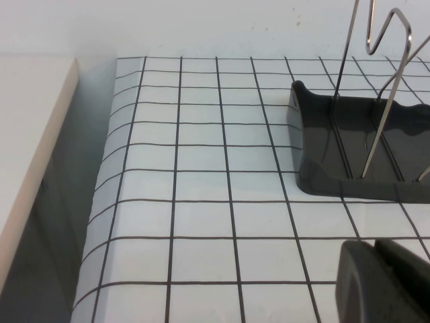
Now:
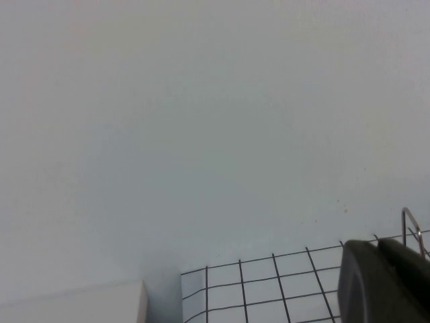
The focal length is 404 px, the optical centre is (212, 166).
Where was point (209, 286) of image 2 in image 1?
[146, 71]
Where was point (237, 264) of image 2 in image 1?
[178, 59]
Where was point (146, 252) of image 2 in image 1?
[82, 23]
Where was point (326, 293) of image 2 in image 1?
[261, 90]
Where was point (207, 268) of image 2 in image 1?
[147, 57]
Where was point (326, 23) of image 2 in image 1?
out of view
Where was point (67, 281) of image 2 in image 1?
out of view
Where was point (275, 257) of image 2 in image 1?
[218, 59]
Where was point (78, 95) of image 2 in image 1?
out of view
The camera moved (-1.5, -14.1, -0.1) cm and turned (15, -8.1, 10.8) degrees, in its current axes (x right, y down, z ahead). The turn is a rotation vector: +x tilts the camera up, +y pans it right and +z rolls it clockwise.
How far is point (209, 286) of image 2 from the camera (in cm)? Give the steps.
In image 1: (146, 71)
Lens distortion: small
With the camera's turn undone = (146, 71) rotated by (-15, 8.1, -10.8) degrees = (198, 187)
Parallax in y = 187 - 286 = -99 px
Pixels from centre = 187 - 166 = 21 px
Depth = (focal length * move down - pixels from centre * move ahead) / parallax = (404 * (-14.1) - 21 * (-0.1)) / (-99) = (-5696.4 - (-2.1)) / (-99) = -5694.3 / (-99) = 57.5 cm
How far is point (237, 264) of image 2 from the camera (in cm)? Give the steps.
In image 1: (178, 59)
Lens distortion: small
With the camera's turn undone = (178, 59) rotated by (-15, 8.1, -10.8) degrees = (226, 170)
Parallax in y = 170 - 264 = -94 px
Pixels from centre = 170 - 166 = 4 px
Depth = (focal length * move down - pixels from centre * move ahead) / parallax = (404 * (-14.1) - 4 * (-0.1)) / (-94) = (-5696.4 - (-0.4)) / (-94) = -5696 / (-94) = 60.6 cm
